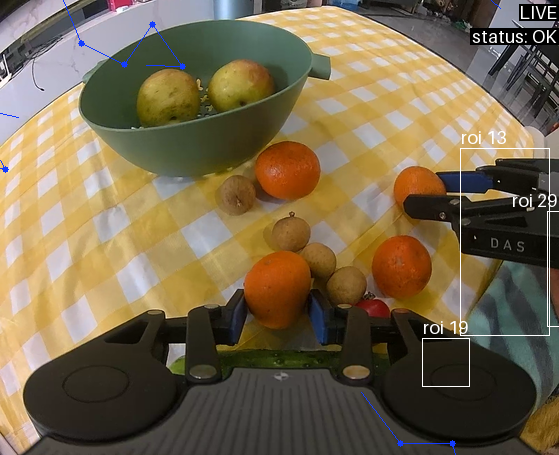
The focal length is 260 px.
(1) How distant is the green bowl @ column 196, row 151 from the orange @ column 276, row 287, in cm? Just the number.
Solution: 9.8
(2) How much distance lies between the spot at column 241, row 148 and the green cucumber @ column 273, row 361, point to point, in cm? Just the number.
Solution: 13.9
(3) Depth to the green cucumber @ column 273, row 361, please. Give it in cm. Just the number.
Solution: 12.3
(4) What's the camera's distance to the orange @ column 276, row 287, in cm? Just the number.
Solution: 12.8
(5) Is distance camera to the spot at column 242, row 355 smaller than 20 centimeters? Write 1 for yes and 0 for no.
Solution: 1
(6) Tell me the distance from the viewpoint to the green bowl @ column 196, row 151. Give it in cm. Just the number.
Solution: 15.3
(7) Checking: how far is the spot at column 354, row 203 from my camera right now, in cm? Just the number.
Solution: 20.8
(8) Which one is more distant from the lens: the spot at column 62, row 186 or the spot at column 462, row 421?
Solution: spot at column 62, row 186
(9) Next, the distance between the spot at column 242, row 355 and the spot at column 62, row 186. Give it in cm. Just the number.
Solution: 24.7
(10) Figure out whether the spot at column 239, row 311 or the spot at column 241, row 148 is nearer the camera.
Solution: spot at column 239, row 311
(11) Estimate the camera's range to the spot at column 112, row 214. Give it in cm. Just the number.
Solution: 18.7
